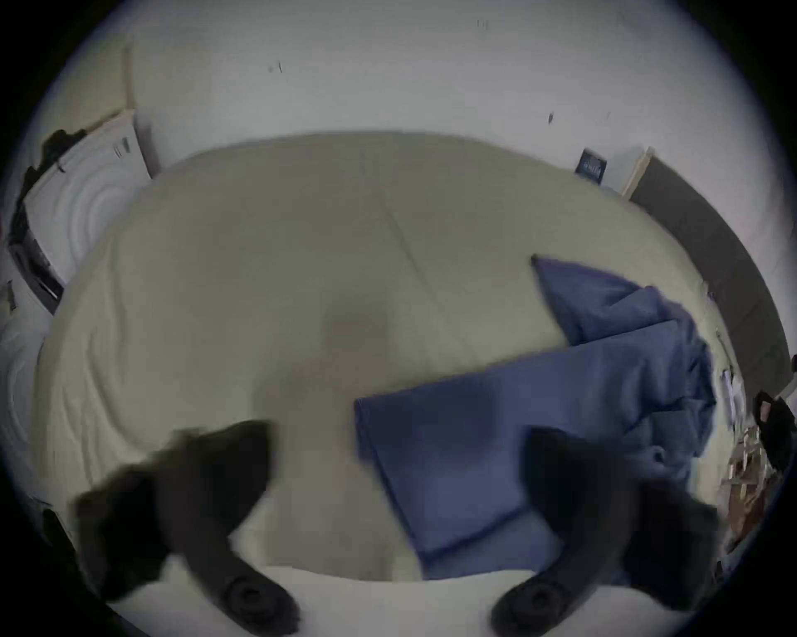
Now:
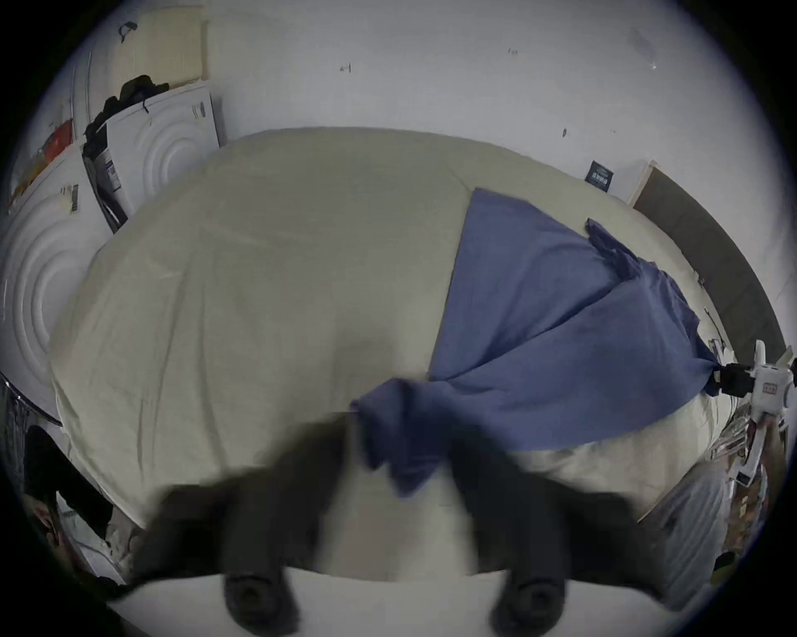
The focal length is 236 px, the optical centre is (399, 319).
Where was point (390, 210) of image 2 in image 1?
[239, 359]
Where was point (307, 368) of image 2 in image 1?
out of view
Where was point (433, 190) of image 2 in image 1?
[332, 269]
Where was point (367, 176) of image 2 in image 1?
[236, 246]
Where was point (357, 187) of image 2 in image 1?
[209, 287]
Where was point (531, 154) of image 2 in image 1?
[511, 141]
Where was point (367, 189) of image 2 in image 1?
[222, 291]
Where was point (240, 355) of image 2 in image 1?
out of view
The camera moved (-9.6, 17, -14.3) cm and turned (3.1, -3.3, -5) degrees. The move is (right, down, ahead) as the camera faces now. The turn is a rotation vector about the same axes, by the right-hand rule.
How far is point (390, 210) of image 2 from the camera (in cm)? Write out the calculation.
Match in image 1: (239, 359)
Lens distortion: too large to triangulate
Depth ~ 28.9 cm
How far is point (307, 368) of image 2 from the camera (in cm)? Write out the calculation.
Match in image 1: out of view, so can't triangulate
Depth ~ 16.3 cm
